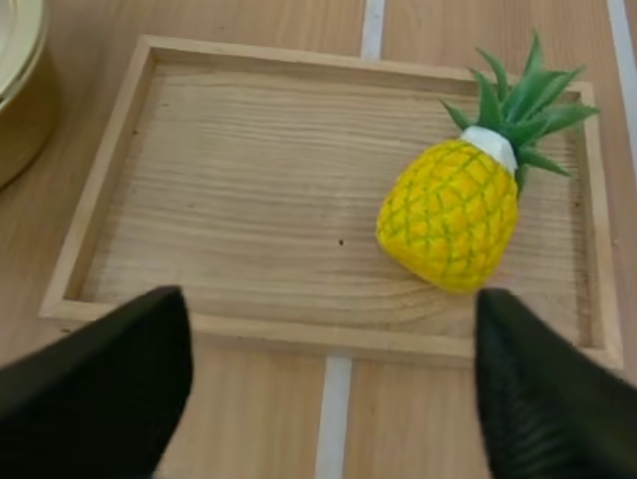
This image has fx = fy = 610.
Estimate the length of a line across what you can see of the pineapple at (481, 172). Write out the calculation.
Real size ~ 11.5 cm
Edge pixels: (413, 271), (552, 71)
Size in the image = sqrt((552 - 413)**2 + (271 - 71)**2) = 244 px
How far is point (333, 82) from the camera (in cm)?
35.3
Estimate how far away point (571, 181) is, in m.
0.336
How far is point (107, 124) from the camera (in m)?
0.315
